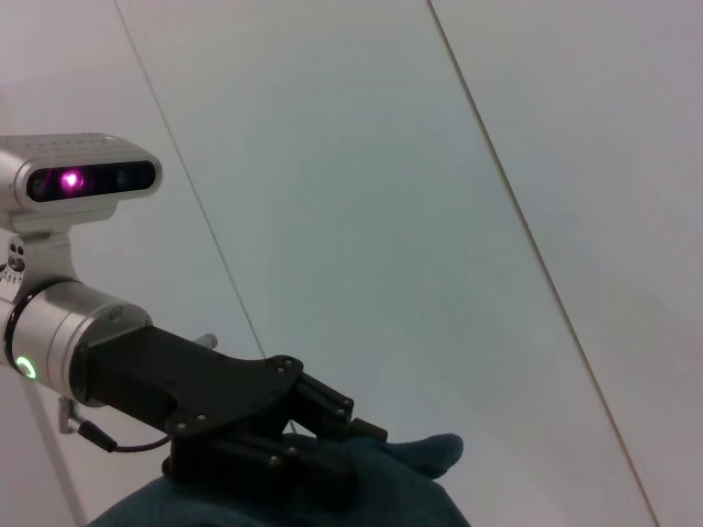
How far away does the panelled wall at (x=439, y=165) sit from the point where this was shot in millimeters? Tell me briefly.

The range from the camera to the panelled wall at (x=439, y=165) is 536 mm.

How far away does the point at (x=142, y=23) sit from the point where this was shot in millimeters? Tell me briefly.

The range from the camera to the point at (x=142, y=23) is 719 mm.

How far away does the point at (x=414, y=238) sit from the point where this was shot in millimeters? Tell me briefly.

The range from the camera to the point at (x=414, y=238) is 567 mm.

How far away does the point at (x=487, y=214) sit from the point where this was shot in millimeters? Tell me briefly.

The range from the camera to the point at (x=487, y=214) is 521 mm.

How far away does the point at (x=528, y=100) sit from the point where this was shot in millimeters? Tell me briefly.

The range from the camera to the point at (x=528, y=100) is 480 mm.

How far away does the point at (x=183, y=111) sit from the point where this was shot in millimeters? Tell me briefly.

The range from the camera to the point at (x=183, y=111) is 712 mm.

What's the z-distance of the point at (x=531, y=390) from the camera in millimeters? Tell me briefly.

Measured from the camera, the point at (x=531, y=390) is 536 mm away.

